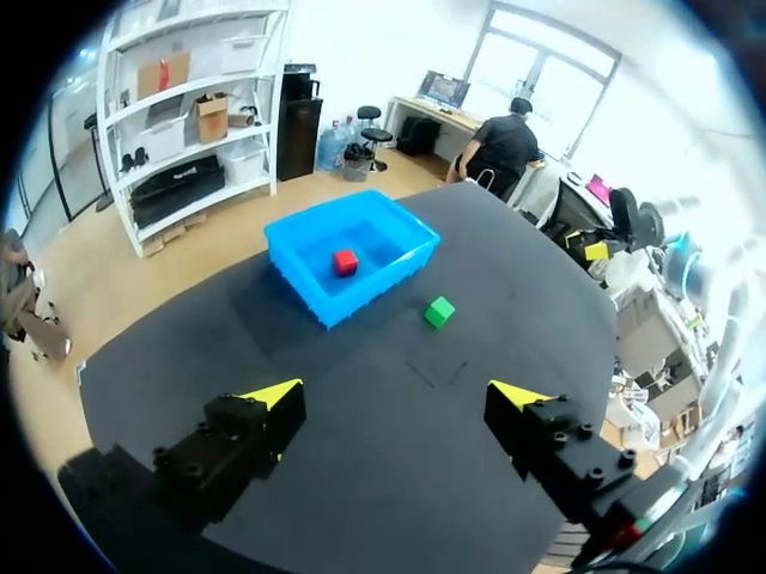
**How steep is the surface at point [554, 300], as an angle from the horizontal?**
~0°.

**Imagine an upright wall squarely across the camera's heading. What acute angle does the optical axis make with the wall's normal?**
~48°.

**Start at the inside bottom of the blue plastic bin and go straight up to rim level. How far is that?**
~6.9 cm.

